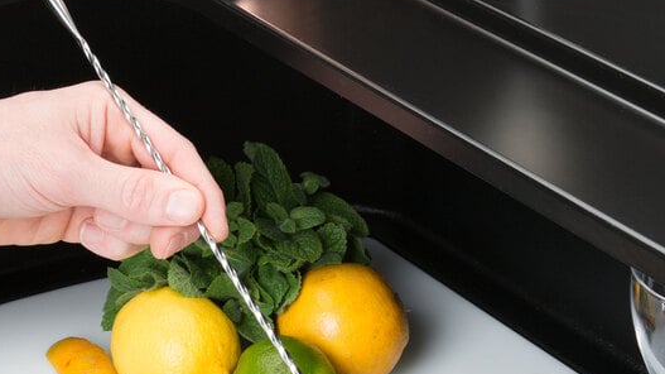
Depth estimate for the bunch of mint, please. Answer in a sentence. The camera is 113.2 centimetres from the bunch of mint.
